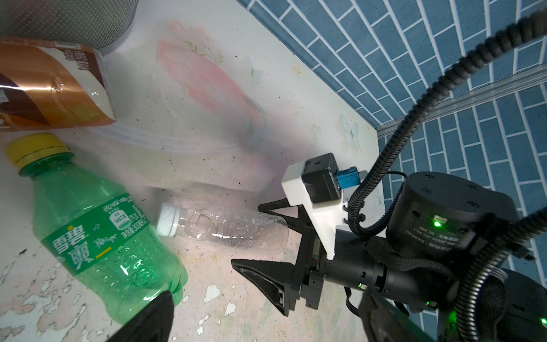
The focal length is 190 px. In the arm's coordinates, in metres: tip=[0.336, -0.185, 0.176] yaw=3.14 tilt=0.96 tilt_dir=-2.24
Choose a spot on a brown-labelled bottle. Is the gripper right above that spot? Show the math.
Brown-labelled bottle: pixel (50, 88)
Spot straight below the gripper: (180, 269)
Error right in the image ≈ -0.103 m
Error up in the image ≈ 0.123 m
Image right, in the arm's axes = (cos(yaw), sin(yaw)) = (cos(3.14), sin(3.14)) = (-1.000, 0.002)
Image up, in the arm's axes = (-sin(yaw), cos(yaw)) = (-0.002, -1.000)
Move = error right × image right + error up × image up = -0.103 × (-1.000, 0.002) + 0.123 × (-0.002, -1.000) = (0.103, -0.123) m
Target = tip + move = (0.336, -0.185) + (0.103, -0.123) = (0.439, -0.308) m
Distance to move = √(0.103² + (-0.123)²) = 0.160 m
Lined up (within 0.02 m)? 0.160 ≥ 0.02, so no
